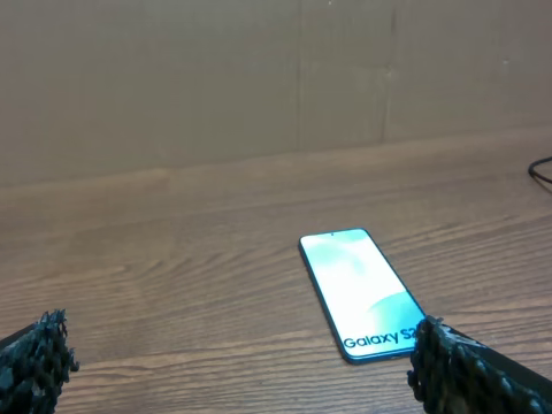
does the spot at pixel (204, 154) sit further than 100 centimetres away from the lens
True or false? False.
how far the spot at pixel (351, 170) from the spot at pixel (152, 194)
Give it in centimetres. It comes to 28.9 centimetres.
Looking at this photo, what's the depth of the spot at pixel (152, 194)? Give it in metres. Maybe 0.516 metres.
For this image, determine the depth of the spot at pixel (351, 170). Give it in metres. 0.559 metres, roughly.
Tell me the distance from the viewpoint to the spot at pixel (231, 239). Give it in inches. Its depth is about 16.5 inches.
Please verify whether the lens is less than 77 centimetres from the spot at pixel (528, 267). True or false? True.
